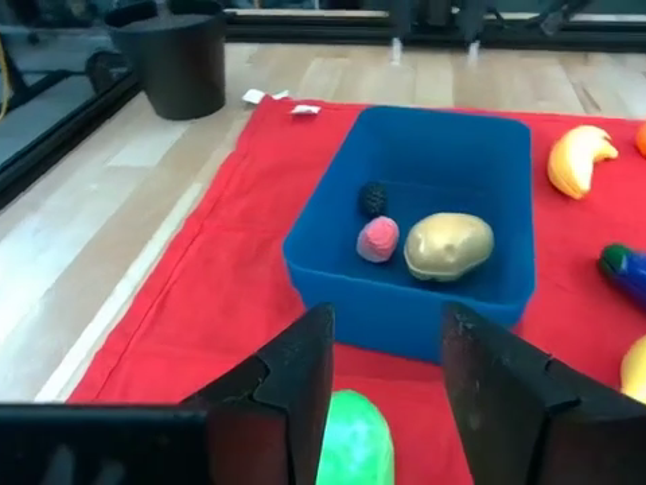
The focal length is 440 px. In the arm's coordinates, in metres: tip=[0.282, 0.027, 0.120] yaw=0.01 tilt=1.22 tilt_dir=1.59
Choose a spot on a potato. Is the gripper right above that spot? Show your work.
Potato: pixel (448, 248)
Where the gripper would land: (381, 472)
Offset right in the image ≈ 0.049 m
Offset up in the image ≈ 0.136 m
Image right, in the arm's axes = (cos(yaw), sin(yaw)) = (cos(0.01), sin(0.01)) = (1.000, 0.010)
Image up, in the arm's axes = (-sin(yaw), cos(yaw)) = (-0.010, 1.000)
Move = offset right * image right + offset up * image up = 0.049 * (1.000, 0.010) + 0.136 * (-0.010, 1.000) = (0.048, 0.136) m
Target = tip + move = (0.282, 0.027) + (0.048, 0.136) = (0.330, 0.163) m
Length of the move = sqrt(0.048^2 + 0.136^2) = 0.144 m
Lined up (within 0.02 m)? 0.144 >= 0.02, so no
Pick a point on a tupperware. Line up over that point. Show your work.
Tupperware: pixel (366, 309)
Where the gripper would land: (381, 472)
Offset right in the image ≈ -0.003 m
Offset up in the image ≈ 0.078 m
Image right, in the arm's axes = (cos(yaw), sin(yaw)) = (cos(0.01), sin(0.01)) = (1.000, 0.010)
Image up, in the arm's axes = (-sin(yaw), cos(yaw)) = (-0.010, 1.000)
Move = offset right * image right + offset up * image up = -0.003 * (1.000, 0.010) + 0.078 * (-0.010, 1.000) = (-0.004, 0.078) m
Target = tip + move = (0.282, 0.027) + (-0.004, 0.078) = (0.278, 0.105) m
Length of the move = sqrt((-0.004)^2 + 0.078^2) = 0.078 m
Already lined up (within 0.02 m)? 0.078 >= 0.02, so no
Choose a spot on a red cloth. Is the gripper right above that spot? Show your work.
Red cloth: pixel (225, 270)
Where the gripper would land: (381, 472)
Offset right in the image ≈ -0.100 m
Offset up in the image ≈ 0.150 m
Image right, in the arm's axes = (cos(yaw), sin(yaw)) = (cos(0.01), sin(0.01)) = (1.000, 0.010)
Image up, in the arm's axes = (-sin(yaw), cos(yaw)) = (-0.010, 1.000)
Move = offset right * image right + offset up * image up = -0.100 * (1.000, 0.010) + 0.150 * (-0.010, 1.000) = (-0.102, 0.149) m
Target = tip + move = (0.282, 0.027) + (-0.102, 0.149) = (0.180, 0.176) m
Length of the move = sqrt((-0.102)^2 + 0.149^2) = 0.181 m
Lined up (within 0.02 m)? 0.181 >= 0.02, so no
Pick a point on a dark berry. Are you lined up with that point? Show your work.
Dark berry: pixel (378, 198)
Where the gripper would land: (381, 472)
Offset right in the image ≈ 0.009 m
Offset up in the image ≈ 0.208 m
Image right, in the arm's axes = (cos(yaw), sin(yaw)) = (cos(0.01), sin(0.01)) = (1.000, 0.010)
Image up, in the arm's axes = (-sin(yaw), cos(yaw)) = (-0.010, 1.000)
Move = offset right * image right + offset up * image up = 0.009 * (1.000, 0.010) + 0.208 * (-0.010, 1.000) = (0.007, 0.208) m
Target = tip + move = (0.282, 0.027) + (0.007, 0.208) = (0.289, 0.235) m
Length of the move = sqrt(0.007^2 + 0.208^2) = 0.208 m
Lined up (within 0.02 m)? 0.208 >= 0.02, so no
